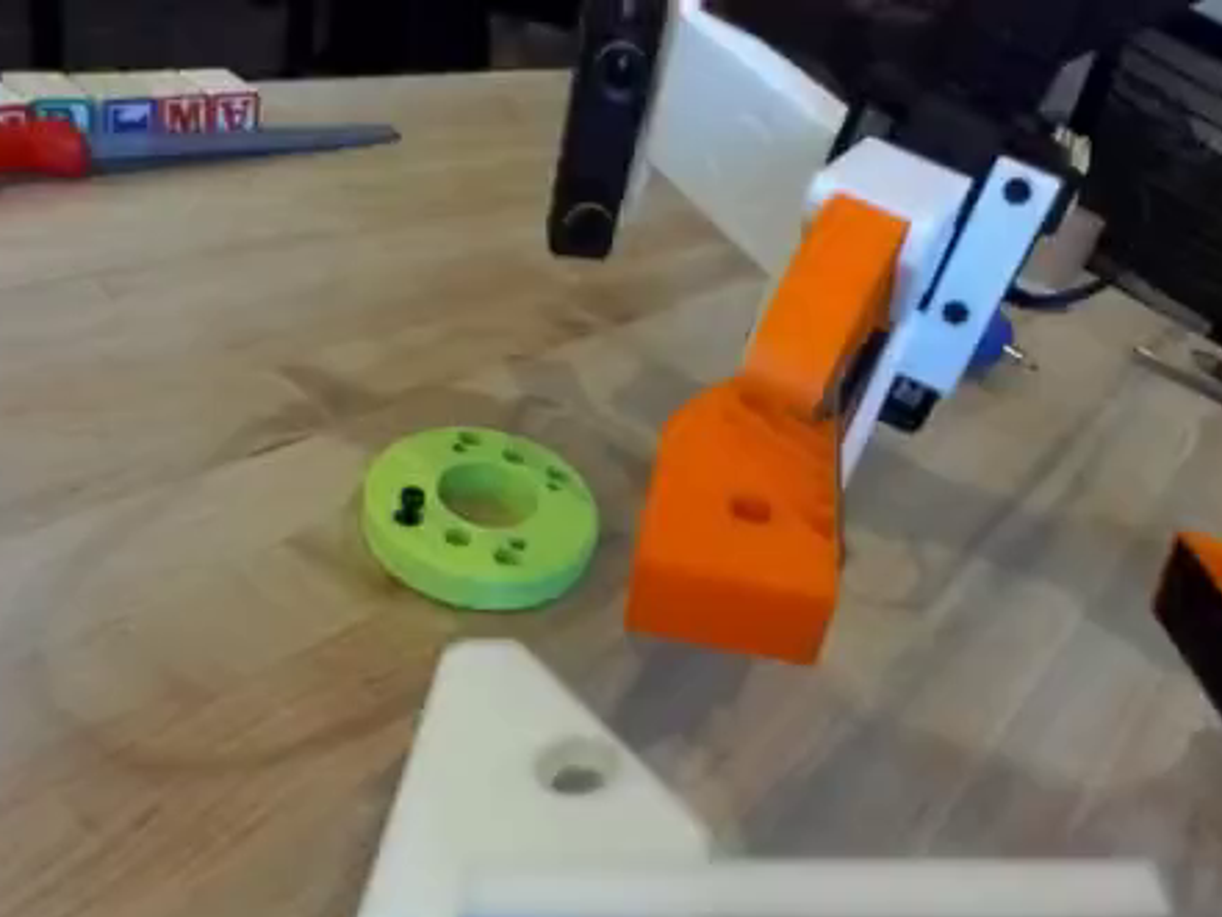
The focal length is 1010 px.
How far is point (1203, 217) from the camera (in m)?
1.551
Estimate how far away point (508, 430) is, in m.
0.452
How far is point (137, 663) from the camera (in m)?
0.305
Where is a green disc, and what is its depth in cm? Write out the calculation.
Position in the image: (480, 524)
Edges: (364, 518), (597, 518)
Size in pixels = 597 - 364 = 233 px
Real size ≈ 8.6 cm
Distance = focal length · real size / size in pixels = 1010 · 8.6 / 233 = 37.3 cm
